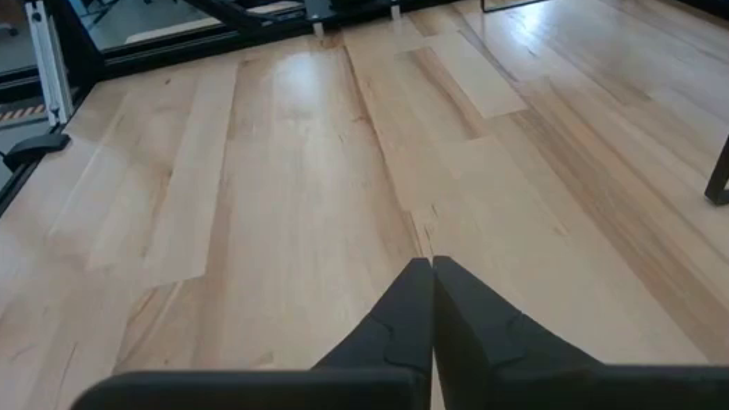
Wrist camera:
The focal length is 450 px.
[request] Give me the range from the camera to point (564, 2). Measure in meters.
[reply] About 0.549m.
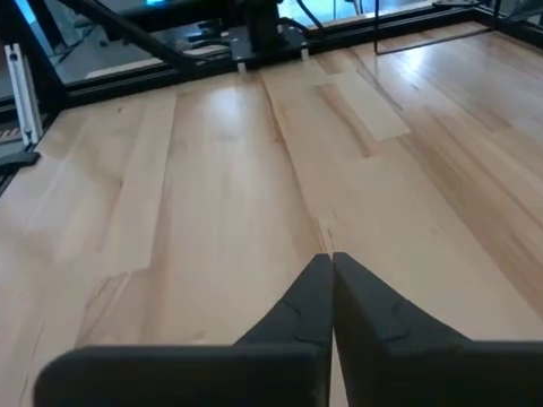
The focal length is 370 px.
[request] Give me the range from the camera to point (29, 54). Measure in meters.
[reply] About 0.575m.
